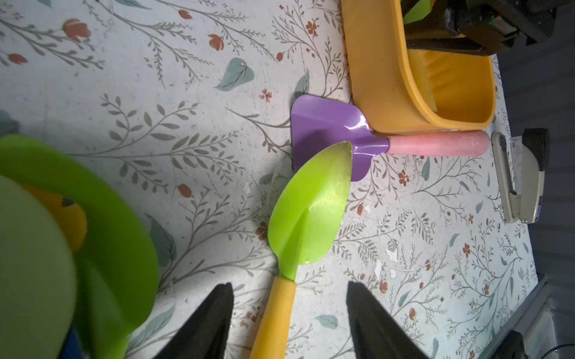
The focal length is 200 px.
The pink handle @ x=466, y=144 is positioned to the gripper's right.
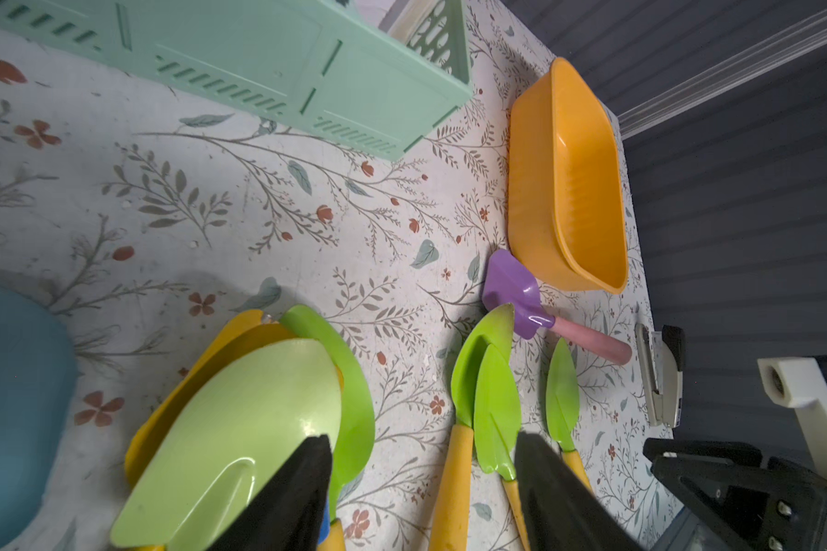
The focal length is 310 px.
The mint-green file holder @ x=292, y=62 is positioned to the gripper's left.
